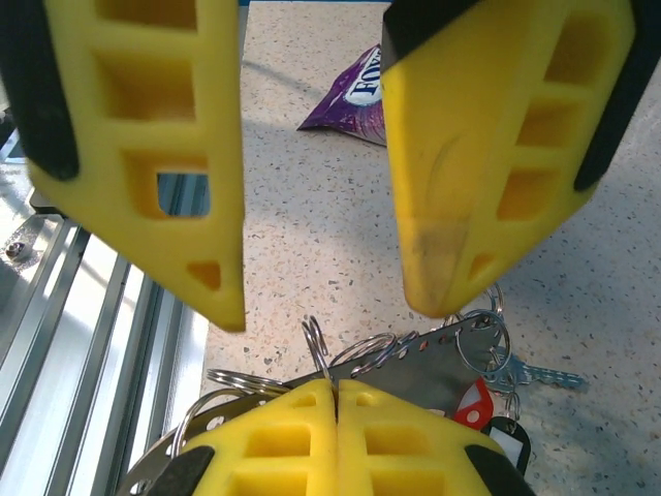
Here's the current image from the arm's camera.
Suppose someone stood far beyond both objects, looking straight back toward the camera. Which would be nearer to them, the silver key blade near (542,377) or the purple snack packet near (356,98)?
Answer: the purple snack packet
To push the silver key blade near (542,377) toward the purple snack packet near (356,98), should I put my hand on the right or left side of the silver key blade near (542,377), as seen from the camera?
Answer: right
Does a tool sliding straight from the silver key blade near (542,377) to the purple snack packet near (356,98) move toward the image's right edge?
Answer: no
